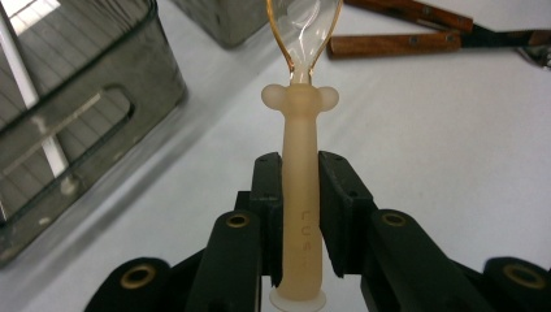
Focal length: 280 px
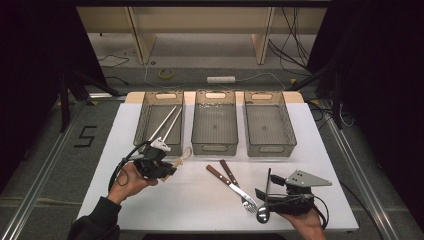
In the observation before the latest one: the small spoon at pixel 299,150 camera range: 8.1 centimetres
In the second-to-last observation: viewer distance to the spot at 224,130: 18.3 centimetres
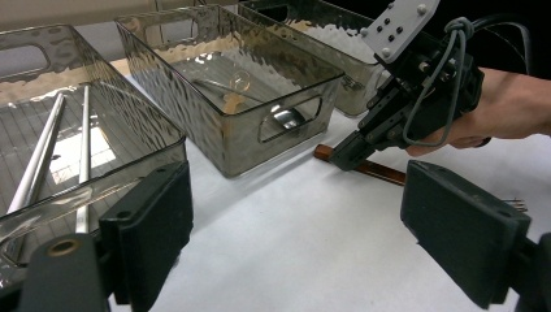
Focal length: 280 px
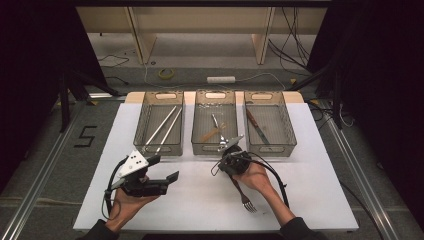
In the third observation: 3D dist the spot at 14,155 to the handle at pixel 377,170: 36.0 centimetres
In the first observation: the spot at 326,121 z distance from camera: 19.0 centimetres
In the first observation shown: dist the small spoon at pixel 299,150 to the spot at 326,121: 11.5 centimetres
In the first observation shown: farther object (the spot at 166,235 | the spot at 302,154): the spot at 166,235
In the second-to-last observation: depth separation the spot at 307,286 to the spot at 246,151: 5.6 centimetres
